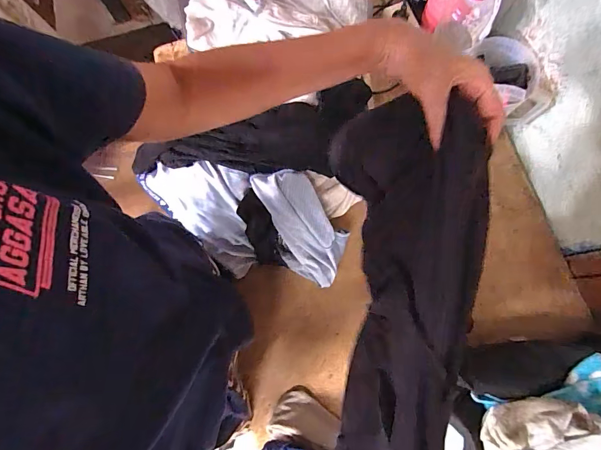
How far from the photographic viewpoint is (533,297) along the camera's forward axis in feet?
2.307

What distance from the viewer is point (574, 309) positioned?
69.7 centimetres

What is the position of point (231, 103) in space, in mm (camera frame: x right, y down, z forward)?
(-68, -118, 364)

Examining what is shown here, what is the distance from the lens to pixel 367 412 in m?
0.505

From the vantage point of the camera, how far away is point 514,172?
0.744 meters

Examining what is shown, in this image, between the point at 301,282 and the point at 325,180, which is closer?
the point at 325,180

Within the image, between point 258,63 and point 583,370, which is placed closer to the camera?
point 258,63

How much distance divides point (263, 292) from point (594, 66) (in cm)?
64.8

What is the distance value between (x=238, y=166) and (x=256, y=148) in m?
0.044

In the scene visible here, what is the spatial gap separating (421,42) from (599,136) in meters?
0.438

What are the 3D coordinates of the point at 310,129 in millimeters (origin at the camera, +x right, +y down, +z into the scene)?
(16, -152, 597)

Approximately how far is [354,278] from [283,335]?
0.175 meters

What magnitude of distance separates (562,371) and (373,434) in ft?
1.180

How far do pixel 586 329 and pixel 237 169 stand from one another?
0.681 m

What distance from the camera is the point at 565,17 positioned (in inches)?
22.24

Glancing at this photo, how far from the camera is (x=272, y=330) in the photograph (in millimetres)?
716

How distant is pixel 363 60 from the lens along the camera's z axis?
13.25 inches

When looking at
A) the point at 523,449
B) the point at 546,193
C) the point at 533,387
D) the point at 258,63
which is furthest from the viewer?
the point at 546,193

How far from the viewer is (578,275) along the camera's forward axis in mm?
699

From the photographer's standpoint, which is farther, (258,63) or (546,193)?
(546,193)

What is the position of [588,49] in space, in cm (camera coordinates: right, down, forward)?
(42.2, -25.8, 54.7)

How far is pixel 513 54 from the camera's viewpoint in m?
0.641

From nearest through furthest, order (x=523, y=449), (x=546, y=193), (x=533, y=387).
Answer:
(x=523, y=449), (x=533, y=387), (x=546, y=193)
